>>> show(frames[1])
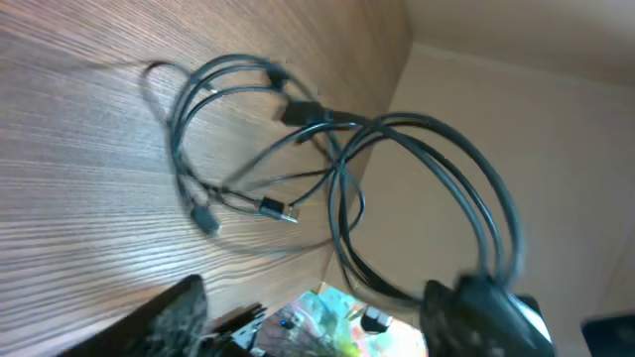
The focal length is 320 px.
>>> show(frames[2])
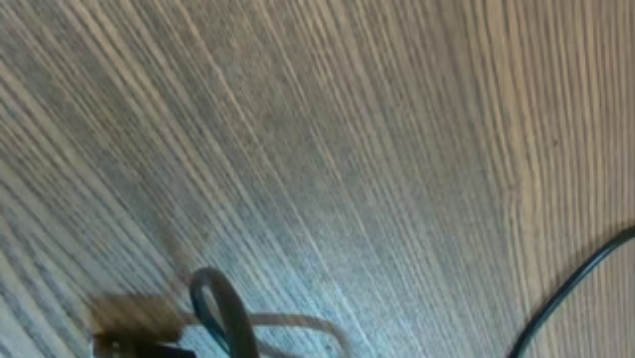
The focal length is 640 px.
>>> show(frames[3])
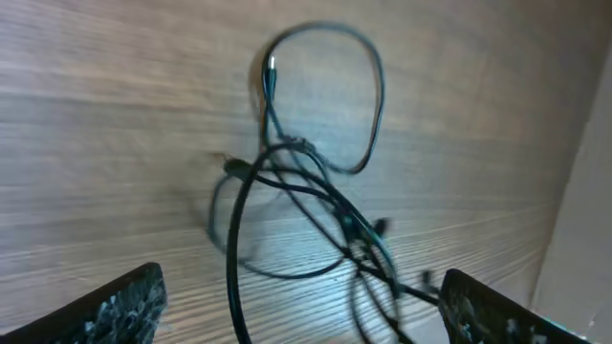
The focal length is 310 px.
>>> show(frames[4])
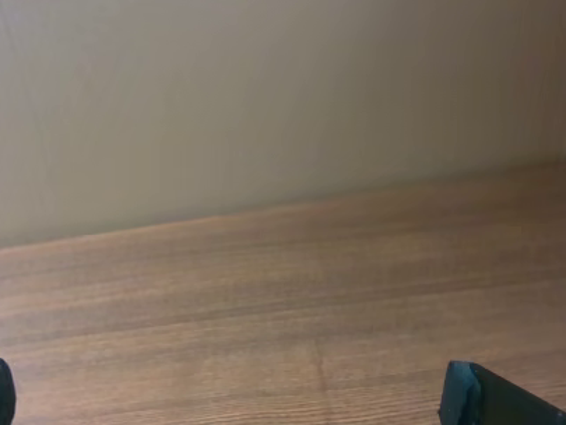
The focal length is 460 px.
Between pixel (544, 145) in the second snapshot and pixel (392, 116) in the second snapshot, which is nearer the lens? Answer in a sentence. It looks like pixel (392, 116) in the second snapshot is nearer.
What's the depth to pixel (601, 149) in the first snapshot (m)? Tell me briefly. About 0.773 metres from the camera.
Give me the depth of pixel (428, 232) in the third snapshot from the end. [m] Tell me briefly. Somewhere near 0.200 metres.
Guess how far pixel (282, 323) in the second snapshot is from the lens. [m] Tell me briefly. Roughly 0.193 metres from the viewpoint.
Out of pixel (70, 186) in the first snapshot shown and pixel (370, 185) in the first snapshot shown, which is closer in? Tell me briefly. Going with pixel (70, 186) in the first snapshot shown.
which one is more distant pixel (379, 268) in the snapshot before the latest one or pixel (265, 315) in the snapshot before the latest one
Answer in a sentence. Pixel (379, 268) in the snapshot before the latest one sits farther back.
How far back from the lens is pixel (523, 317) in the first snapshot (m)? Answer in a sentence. That's 0.174 metres.
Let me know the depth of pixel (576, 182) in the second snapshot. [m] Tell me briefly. Around 0.217 metres.
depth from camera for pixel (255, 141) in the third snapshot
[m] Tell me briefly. Roughly 0.220 metres.
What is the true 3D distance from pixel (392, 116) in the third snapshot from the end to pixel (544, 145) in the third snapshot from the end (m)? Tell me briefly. Close to 0.058 metres.
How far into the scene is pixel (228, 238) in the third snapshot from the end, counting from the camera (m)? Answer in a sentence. It's 0.171 metres away.
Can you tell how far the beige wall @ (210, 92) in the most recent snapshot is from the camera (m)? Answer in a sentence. It's 0.578 metres away.
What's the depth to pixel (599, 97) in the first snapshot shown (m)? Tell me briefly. About 0.780 metres from the camera.
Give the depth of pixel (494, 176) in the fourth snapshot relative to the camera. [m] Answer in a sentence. Its depth is about 0.655 metres.
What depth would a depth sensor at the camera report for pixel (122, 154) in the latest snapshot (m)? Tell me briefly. 0.590 metres or so.
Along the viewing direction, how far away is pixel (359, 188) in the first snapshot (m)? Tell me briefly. Approximately 0.934 metres.
